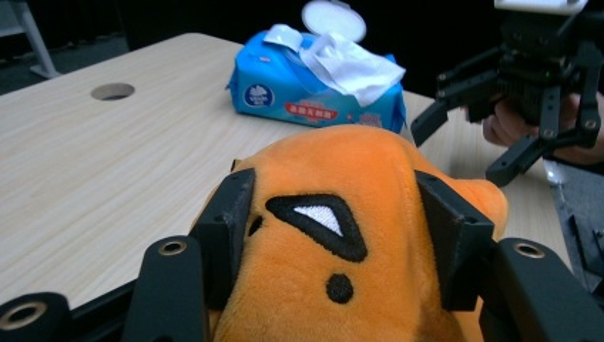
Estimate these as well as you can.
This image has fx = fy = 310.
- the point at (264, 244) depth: 81 millimetres
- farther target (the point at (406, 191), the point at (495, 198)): the point at (495, 198)
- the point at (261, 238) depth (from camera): 82 millimetres
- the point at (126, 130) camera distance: 334 millimetres
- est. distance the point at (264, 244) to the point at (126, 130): 317 millimetres
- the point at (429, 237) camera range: 85 millimetres
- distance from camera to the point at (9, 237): 223 millimetres
